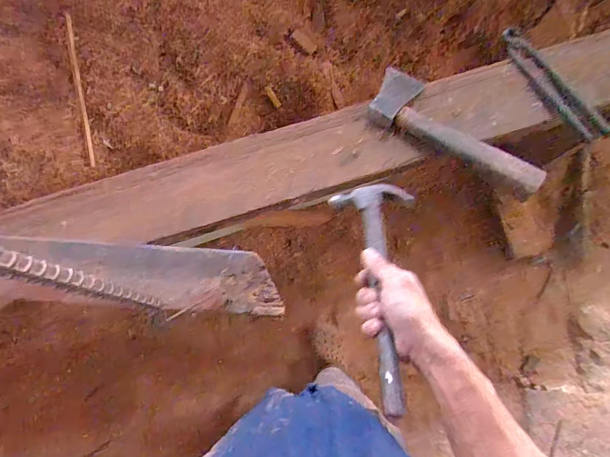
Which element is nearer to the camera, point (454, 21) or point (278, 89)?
point (454, 21)

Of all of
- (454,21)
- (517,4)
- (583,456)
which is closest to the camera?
(517,4)

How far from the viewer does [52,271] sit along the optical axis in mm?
332

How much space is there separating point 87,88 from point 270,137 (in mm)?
548

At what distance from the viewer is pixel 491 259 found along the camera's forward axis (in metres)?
1.324

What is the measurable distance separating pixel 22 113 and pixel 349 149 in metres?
0.814

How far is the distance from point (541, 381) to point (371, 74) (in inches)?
40.70

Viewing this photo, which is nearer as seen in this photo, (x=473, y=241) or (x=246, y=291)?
(x=246, y=291)

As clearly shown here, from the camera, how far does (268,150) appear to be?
669mm

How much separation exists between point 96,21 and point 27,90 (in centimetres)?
23.9

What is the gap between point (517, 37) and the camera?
72.2cm

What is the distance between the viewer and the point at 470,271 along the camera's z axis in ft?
4.413

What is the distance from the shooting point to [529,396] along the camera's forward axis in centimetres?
126.1

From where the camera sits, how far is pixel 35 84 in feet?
3.095

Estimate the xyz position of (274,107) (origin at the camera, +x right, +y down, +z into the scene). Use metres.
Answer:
(-0.081, -0.315, 1.037)

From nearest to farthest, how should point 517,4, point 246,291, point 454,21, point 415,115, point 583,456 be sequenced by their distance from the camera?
point 246,291 → point 415,115 → point 517,4 → point 454,21 → point 583,456

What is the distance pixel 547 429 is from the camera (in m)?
1.244

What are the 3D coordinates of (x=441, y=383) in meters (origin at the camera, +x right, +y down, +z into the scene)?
(0.134, 0.155, 0.406)

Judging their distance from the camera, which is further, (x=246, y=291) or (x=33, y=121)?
(x=33, y=121)

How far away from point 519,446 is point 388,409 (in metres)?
0.116

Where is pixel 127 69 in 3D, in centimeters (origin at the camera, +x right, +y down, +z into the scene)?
(-43.2, -38.5, 94.6)

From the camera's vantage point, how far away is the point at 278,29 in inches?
39.35
